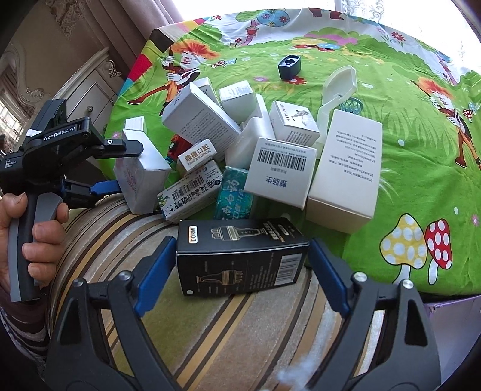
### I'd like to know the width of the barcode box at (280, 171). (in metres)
0.041 m

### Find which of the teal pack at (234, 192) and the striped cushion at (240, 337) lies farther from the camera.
the teal pack

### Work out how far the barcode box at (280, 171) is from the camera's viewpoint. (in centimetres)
11.4 cm

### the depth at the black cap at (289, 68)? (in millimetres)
245 mm

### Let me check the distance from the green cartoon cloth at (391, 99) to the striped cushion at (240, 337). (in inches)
13.8 in

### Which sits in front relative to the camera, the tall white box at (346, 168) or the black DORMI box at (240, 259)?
the black DORMI box

